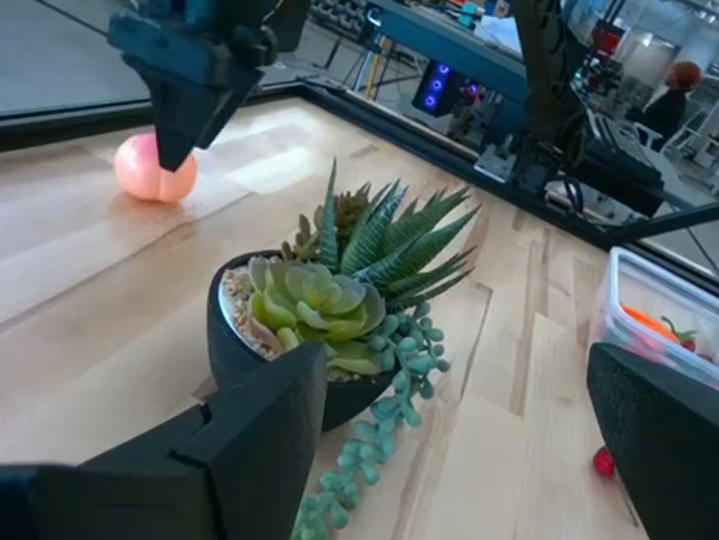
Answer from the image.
[request] How far into the scene is the spot at 257,353, counting from the camera? Use centimeters. Number only.
[reply] 21.2
[request] I need to know if the spot at 102,110 is closer than 85 centimetres to the camera. (yes/no)
[reply] yes
[request] The spot at 313,324 and the spot at 33,358: which one is nearer to the camera?
[reply] spot at 313,324
[request] Tell which is farther away: the spot at 31,429 or the spot at 616,195.
[reply] spot at 616,195
[request] What distance is the spot at 517,177 from the camera at? Use centimeters. Number only.
[reply] 68.7
[request] Using depth, how far is the spot at 102,110 from the spot at 313,324? Use centimeters. Number only.
[reply] 34.6
